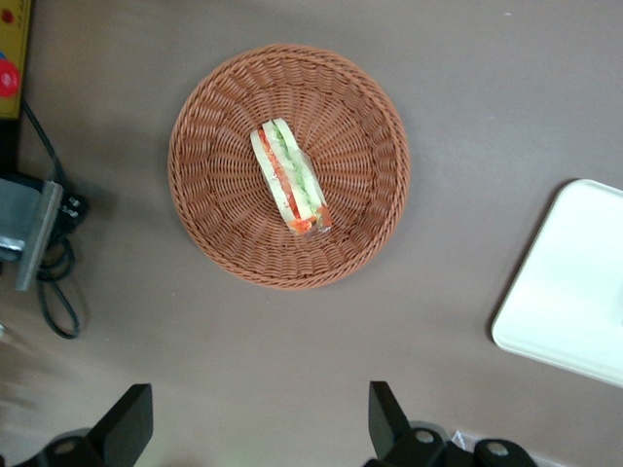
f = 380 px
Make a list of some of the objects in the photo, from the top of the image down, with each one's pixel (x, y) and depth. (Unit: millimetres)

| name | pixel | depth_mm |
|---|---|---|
| brown wicker basket | [352, 134] | 483 |
| wrapped sandwich | [289, 175] | 418 |
| white plastic tray | [563, 308] | 553 |

